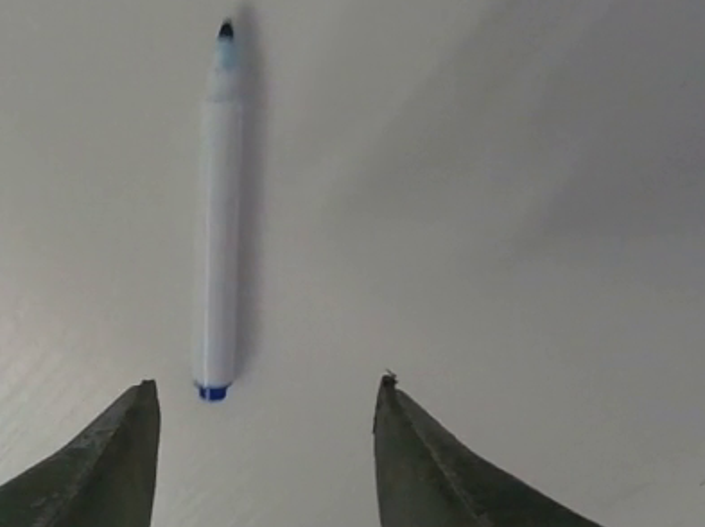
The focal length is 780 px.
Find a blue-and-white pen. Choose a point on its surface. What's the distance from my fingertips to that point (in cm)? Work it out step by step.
Where the fingertips would meet: at (267, 398), depth: about 14.9 cm
Blue-and-white pen: at (223, 95), depth: about 16.7 cm
Ahead = object depth - fingertip depth = 16.7 - 14.9 = 1.8 cm
Right of the fingertips: about -1.0 cm
Down from the fingertips: about -6.3 cm
Total distance = sqrt(ahead^2 + right^2 + down^2) = sqrt(1.8^2 + (-1.0)^2 + (-6.3)^2) = 6.6 cm
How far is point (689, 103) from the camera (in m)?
0.157
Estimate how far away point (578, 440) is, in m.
0.189
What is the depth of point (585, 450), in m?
0.189
